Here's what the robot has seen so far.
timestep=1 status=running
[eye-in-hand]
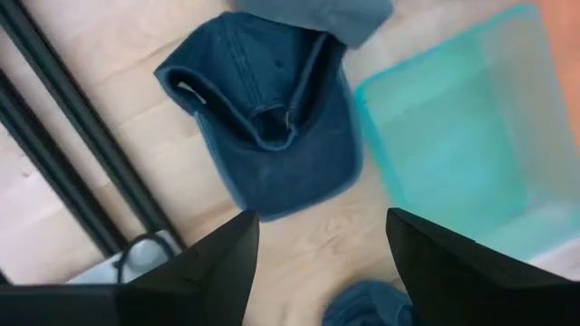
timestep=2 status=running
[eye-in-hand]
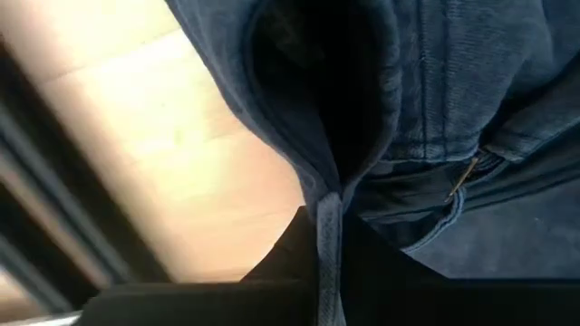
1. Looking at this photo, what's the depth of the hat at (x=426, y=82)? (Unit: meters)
0.091 m
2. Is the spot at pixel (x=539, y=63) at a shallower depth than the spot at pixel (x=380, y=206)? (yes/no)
yes
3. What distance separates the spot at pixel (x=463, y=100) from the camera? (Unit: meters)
0.093 m
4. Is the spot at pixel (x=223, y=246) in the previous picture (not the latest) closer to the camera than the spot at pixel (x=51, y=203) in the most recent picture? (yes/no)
yes
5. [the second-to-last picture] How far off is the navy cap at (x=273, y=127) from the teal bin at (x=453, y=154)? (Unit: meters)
0.225 m
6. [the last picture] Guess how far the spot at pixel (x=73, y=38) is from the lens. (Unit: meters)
0.126 m
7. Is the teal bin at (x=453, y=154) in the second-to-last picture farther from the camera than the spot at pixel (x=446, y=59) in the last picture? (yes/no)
yes
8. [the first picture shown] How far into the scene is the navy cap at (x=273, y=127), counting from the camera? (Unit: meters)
0.300 m
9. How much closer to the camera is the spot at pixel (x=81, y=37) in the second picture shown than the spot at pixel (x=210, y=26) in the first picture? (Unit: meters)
0.148 m
